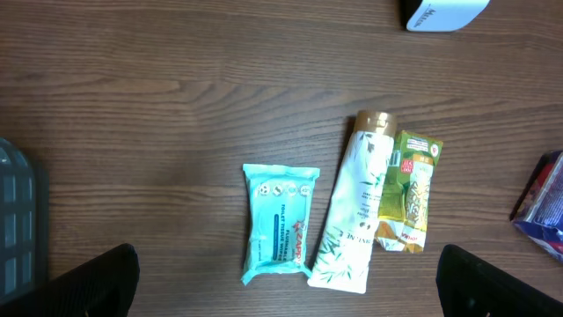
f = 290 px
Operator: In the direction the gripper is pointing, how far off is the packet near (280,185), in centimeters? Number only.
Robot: 20.2
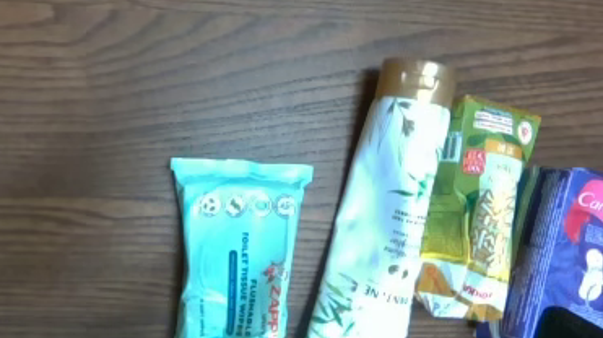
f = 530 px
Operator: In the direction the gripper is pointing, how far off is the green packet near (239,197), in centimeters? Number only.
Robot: 20.4
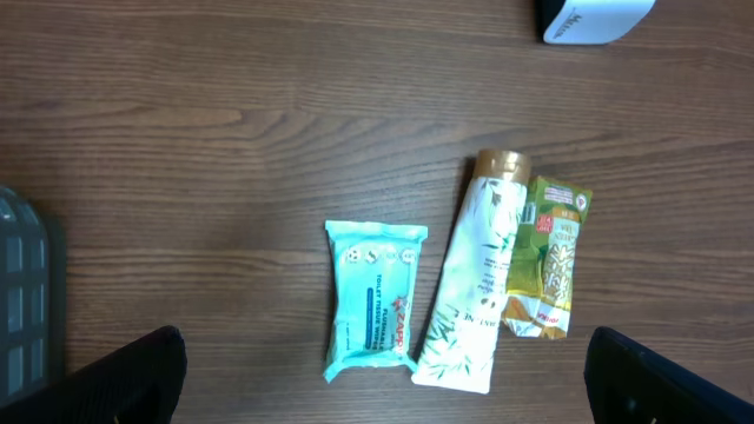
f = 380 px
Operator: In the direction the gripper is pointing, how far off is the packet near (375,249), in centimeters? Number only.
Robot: 20.2
